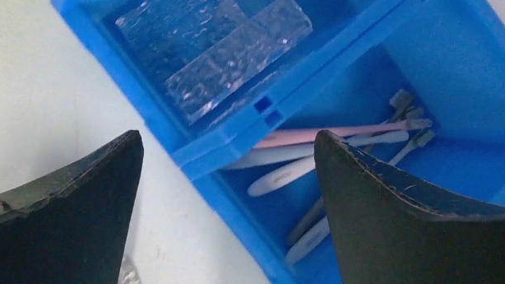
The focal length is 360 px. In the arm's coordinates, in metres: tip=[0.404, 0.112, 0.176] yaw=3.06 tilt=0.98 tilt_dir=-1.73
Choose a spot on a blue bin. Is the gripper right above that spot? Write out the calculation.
Blue bin: pixel (410, 34)
Where the gripper would land: (215, 135)
Error right in the picture ≈ 0.175 m
Error up in the picture ≈ 0.086 m
Picture right, in the arm's axes = (cos(yaw), sin(yaw)) = (cos(3.06), sin(3.06)) = (-0.997, 0.082)
Picture up, in the arm's axes = (-sin(yaw), cos(yaw)) = (-0.082, -0.997)
Move = error right · picture right + error up · picture up = 0.175 · (-0.997, 0.082) + 0.086 · (-0.082, -0.997) = (-0.182, -0.071) m
Goal = tip + move = (0.404, 0.112) + (-0.182, -0.071) = (0.222, 0.041) m
Length of the move = √((-0.182)² + (-0.071)²) = 0.195 m
Lined up (within 0.02 m)? 0.195 ≥ 0.02, so no
